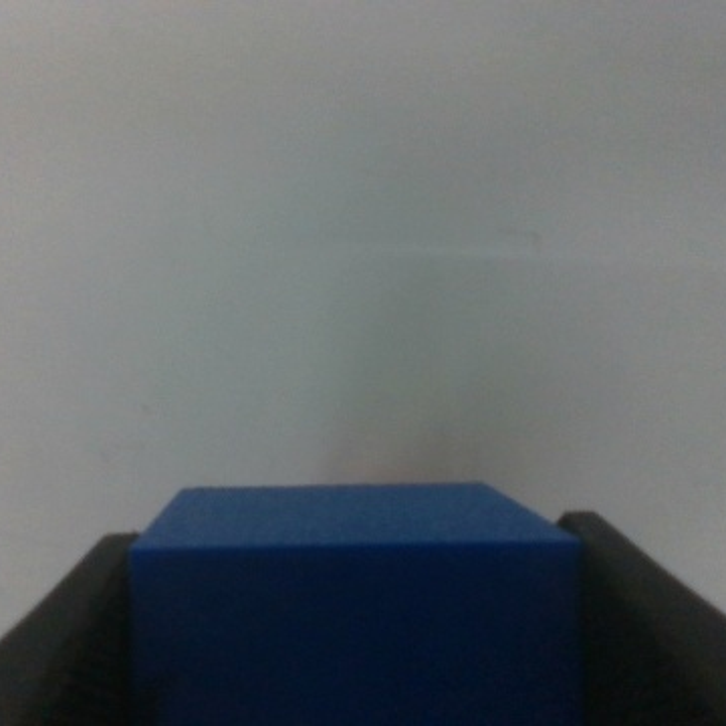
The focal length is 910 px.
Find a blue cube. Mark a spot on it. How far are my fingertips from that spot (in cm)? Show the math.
Where the fingertips would meet: pixel (371, 587), depth ≈ 11.9 cm
Blue cube: pixel (361, 606), depth ≈ 10.8 cm
Ahead = object depth - fingertip depth = 10.8 - 11.9 = -1.1 cm
Right of the fingertips ≈ -0.1 cm
Down from the fingertips ≈ 0.0 cm
Distance = sqrt(ahead^2 + right^2 + down^2) = sqrt((-1.1)^2 + (-0.1)^2 + 0.0^2) = 1.1 cm
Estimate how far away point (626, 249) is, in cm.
32.0
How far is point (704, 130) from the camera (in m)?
0.330
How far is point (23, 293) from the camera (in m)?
0.308
